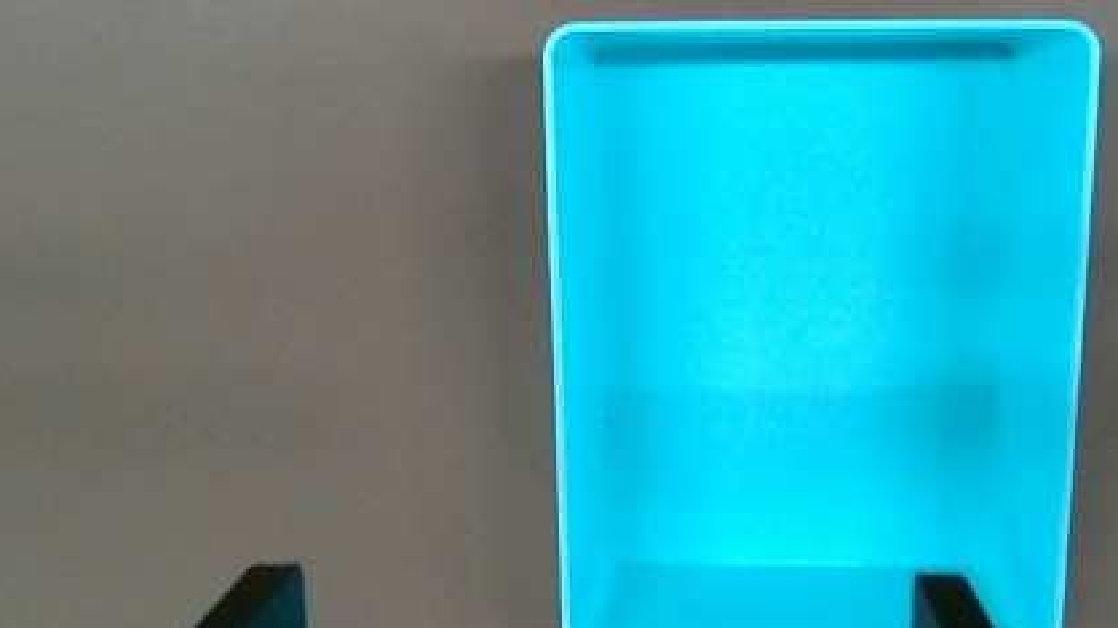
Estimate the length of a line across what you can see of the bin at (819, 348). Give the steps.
Real size ≈ 24.5 cm
Opposite edges: (554, 355), (1081, 355)
Size in the image = 1081 - 554 = 527 px
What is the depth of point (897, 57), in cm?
54.1
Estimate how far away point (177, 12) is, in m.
0.555
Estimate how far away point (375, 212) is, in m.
0.569
